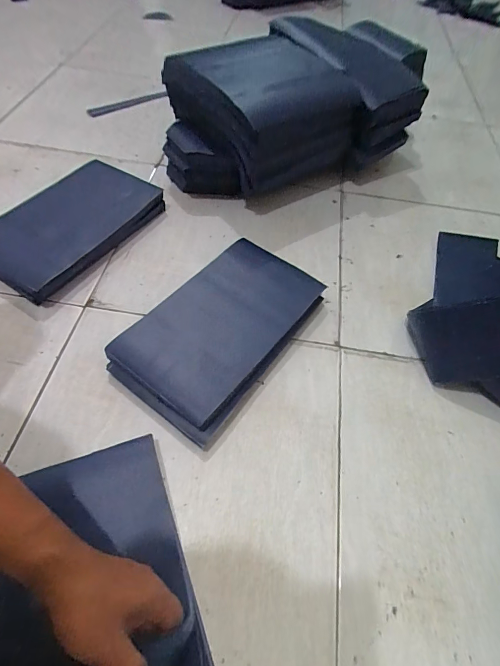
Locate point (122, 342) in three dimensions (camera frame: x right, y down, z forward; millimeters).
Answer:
(-172, 13, 495)

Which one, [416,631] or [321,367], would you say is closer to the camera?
[416,631]

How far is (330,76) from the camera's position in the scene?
1.955ft

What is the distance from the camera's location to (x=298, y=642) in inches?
14.33

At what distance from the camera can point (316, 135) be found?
665 millimetres

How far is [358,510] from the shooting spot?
43.4 cm

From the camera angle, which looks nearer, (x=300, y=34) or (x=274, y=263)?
(x=274, y=263)

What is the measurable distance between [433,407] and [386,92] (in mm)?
564

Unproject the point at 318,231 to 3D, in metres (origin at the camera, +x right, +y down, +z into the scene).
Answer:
(0.131, -0.193, 0.699)

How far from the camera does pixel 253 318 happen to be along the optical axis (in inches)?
20.94

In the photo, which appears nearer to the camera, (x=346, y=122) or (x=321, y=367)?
(x=321, y=367)

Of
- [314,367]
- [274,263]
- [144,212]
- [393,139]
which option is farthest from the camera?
[393,139]

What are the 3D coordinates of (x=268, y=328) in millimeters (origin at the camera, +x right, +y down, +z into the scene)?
(27, -6, 517)

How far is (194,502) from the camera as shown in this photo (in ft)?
1.40

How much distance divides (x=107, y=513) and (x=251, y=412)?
0.671ft

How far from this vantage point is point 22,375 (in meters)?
0.50

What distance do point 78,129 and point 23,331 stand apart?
23.37 inches

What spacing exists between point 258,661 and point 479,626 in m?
0.23

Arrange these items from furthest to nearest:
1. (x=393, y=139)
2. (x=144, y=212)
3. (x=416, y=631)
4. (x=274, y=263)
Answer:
1. (x=393, y=139)
2. (x=144, y=212)
3. (x=274, y=263)
4. (x=416, y=631)

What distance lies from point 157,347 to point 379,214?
0.54 metres

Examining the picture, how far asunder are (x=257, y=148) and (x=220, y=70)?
0.14 meters

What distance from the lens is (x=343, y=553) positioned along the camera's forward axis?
40.7 cm

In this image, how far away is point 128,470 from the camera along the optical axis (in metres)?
0.42
